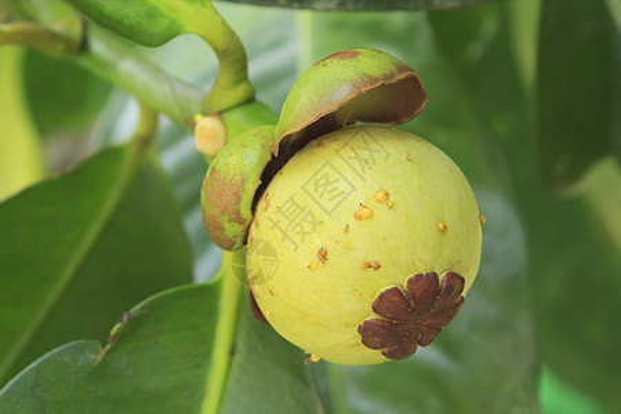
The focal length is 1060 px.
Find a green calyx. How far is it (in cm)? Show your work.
Position in the image: (304, 123)
Opposite edges: (202, 209), (398, 60)
Size in pixels = sqrt((398 - 202)^2 + (209 - 60)^2) = 246 px
Actual size ≈ 5.3 cm
Depth = focal length * actual size / size in pixels = 1060 * 5.3 / 246 = 22.8 cm
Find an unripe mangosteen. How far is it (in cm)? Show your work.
Position in the image: (348, 214)
Opposite edges: (312, 68), (384, 360)
Size in pixels = sqrt((384 - 312)^2 + (360 - 68)^2) = 301 px
Actual size ≈ 6.3 cm
Depth = focal length * actual size / size in pixels = 1060 * 6.3 / 301 = 22.2 cm
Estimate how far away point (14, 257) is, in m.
0.299
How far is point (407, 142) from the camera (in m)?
0.228
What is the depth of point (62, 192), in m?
0.312
